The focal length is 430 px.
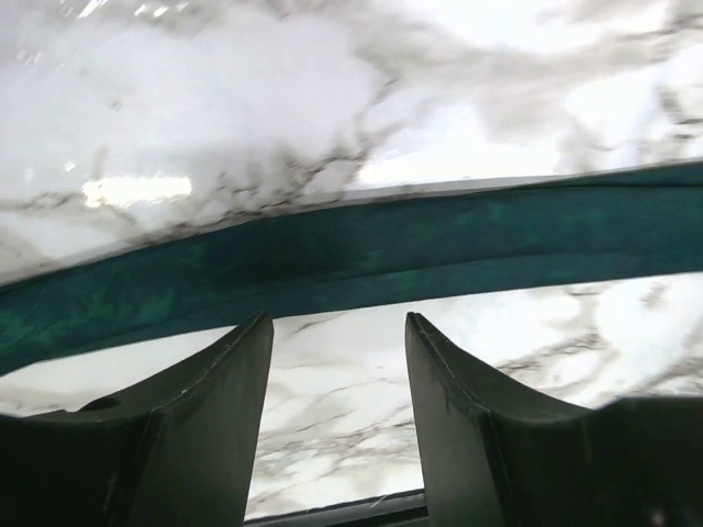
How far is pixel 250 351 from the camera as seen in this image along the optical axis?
12.0 centimetres

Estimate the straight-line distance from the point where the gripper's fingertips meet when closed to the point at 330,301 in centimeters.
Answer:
4.1

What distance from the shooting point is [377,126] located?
6.21 inches

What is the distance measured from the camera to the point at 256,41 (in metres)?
0.136

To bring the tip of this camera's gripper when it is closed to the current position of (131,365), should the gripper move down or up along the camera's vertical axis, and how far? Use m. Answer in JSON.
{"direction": "down", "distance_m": 0.023}

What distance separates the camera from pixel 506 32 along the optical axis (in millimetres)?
151

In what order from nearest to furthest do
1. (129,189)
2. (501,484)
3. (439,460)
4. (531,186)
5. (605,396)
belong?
(501,484), (439,460), (129,189), (531,186), (605,396)

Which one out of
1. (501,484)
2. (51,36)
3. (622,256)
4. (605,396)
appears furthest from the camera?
(605,396)

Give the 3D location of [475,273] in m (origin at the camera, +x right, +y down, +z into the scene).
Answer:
(0.054, 0.002, 0.194)

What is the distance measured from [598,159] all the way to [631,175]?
2.1cm

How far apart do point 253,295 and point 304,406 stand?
7.7 cm

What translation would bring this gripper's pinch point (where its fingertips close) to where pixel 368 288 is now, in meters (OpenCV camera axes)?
(0.012, -0.010, 0.039)

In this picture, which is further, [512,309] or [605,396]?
[605,396]

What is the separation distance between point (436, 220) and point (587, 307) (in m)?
0.115

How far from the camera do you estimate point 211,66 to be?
0.449 feet

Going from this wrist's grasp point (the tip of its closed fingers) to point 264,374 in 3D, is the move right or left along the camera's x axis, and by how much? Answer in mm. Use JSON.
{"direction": "left", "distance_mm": 22}

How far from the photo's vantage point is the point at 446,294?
7.86 inches

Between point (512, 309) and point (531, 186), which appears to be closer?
point (531, 186)

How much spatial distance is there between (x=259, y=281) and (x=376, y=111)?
79 mm

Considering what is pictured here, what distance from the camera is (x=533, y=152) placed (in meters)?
0.177

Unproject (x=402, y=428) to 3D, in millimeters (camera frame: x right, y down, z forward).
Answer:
(28, 93, 248)

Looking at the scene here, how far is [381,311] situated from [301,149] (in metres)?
0.084

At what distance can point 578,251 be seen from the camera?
19.6cm

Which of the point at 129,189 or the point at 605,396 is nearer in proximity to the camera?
the point at 129,189

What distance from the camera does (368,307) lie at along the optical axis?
199 mm

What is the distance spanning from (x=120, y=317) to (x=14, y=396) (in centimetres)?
7.0

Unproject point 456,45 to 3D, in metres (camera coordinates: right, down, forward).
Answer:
(0.036, -0.078, 0.149)
